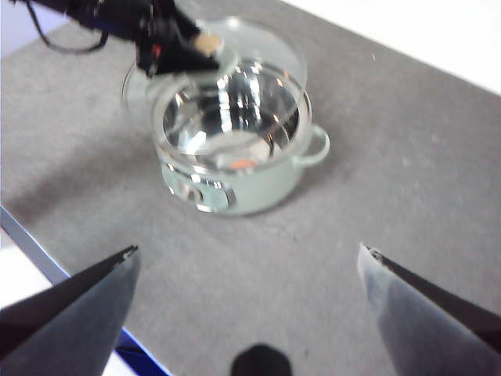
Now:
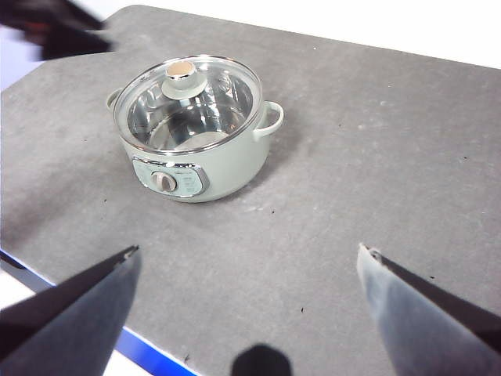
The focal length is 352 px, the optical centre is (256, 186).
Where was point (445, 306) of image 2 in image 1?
on the gripper
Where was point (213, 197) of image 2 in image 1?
[236, 213]
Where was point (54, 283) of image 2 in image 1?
[63, 269]
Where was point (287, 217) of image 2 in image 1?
[309, 248]
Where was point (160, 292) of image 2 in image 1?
[166, 302]
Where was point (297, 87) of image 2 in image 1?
[346, 99]
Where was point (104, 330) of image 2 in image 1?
on the gripper
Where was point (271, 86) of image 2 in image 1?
[318, 92]
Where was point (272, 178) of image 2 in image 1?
[301, 201]
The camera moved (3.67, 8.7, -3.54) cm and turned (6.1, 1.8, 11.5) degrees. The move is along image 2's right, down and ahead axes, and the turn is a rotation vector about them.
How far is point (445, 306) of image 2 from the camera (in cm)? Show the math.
In image 1: it moves with the camera, so can't triangulate
Estimated depth ≈ 9.0 cm
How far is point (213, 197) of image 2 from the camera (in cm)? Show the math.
In image 1: (236, 213)
Lens distortion: small
Corrected for the turn = (236, 213) rotated by (-6.1, -1.8, -11.5) degrees = (234, 256)
Parallax in y = 256 − 197 = 59 px
Pixels from centre = 256 − 186 = 70 px
Depth = (focal length × move down − pixels from centre × move ahead) / parallax = (352 × 8.7 − 70 × (-3.54)) / 59 = (3062.4 − (-247.8)) / 59 = 3310.2 / 59 = 56.1 cm
